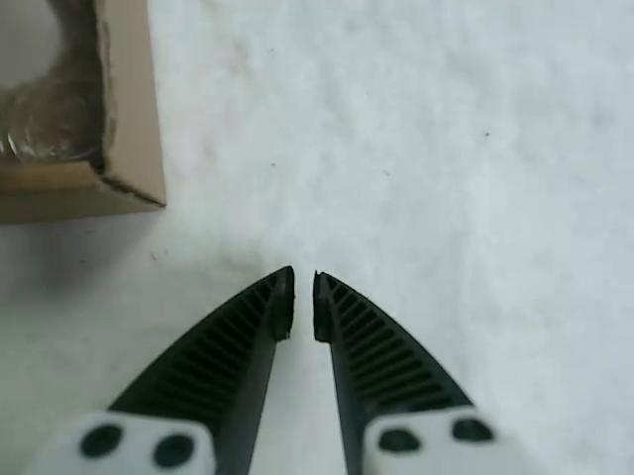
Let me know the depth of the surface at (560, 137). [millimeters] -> around 153 millimeters
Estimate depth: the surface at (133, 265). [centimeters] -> around 13.7 centimeters
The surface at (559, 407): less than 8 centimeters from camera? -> no
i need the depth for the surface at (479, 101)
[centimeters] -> around 15.0 centimeters
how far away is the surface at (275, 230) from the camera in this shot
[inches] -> around 5.6 inches
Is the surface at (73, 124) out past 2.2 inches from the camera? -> yes
